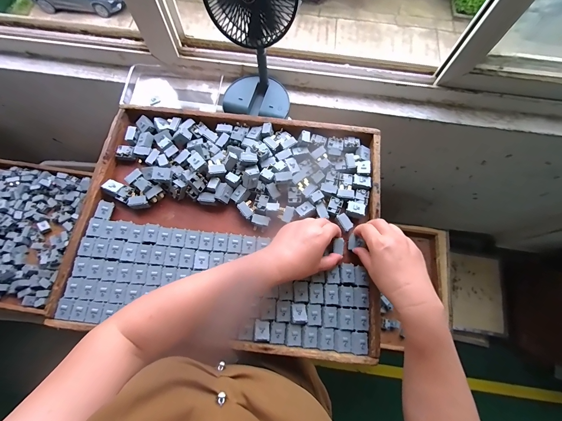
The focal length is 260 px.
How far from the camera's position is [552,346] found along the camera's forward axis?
120.8 centimetres

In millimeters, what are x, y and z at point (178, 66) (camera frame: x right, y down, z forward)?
(-274, -384, 707)

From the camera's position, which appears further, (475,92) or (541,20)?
(475,92)

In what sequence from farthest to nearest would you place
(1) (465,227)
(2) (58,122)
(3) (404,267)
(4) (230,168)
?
(1) (465,227)
(2) (58,122)
(4) (230,168)
(3) (404,267)

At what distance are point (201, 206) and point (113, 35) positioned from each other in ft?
1.997

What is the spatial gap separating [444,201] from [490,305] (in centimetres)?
73.1

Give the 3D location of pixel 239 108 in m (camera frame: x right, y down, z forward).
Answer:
(-0.104, -0.255, 0.663)

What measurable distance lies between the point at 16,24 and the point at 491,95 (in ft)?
4.193

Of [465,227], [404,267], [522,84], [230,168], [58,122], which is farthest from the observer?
[465,227]

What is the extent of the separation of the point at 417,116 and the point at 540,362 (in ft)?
4.746

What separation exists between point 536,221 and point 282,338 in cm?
131.8

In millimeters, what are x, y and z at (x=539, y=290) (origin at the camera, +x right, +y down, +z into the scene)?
(1273, 397, 1305)

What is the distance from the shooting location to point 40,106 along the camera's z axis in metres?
1.088

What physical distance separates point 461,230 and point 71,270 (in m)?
1.607

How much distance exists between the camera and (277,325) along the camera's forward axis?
40.1cm

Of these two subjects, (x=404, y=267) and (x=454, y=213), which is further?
(x=454, y=213)

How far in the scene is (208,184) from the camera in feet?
1.520

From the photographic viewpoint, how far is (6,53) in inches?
30.19

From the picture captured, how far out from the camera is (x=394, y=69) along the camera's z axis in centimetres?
66.5

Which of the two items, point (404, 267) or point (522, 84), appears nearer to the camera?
point (404, 267)

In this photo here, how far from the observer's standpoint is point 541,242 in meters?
1.301

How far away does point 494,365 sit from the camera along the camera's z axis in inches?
57.50

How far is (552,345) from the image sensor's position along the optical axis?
121.1cm
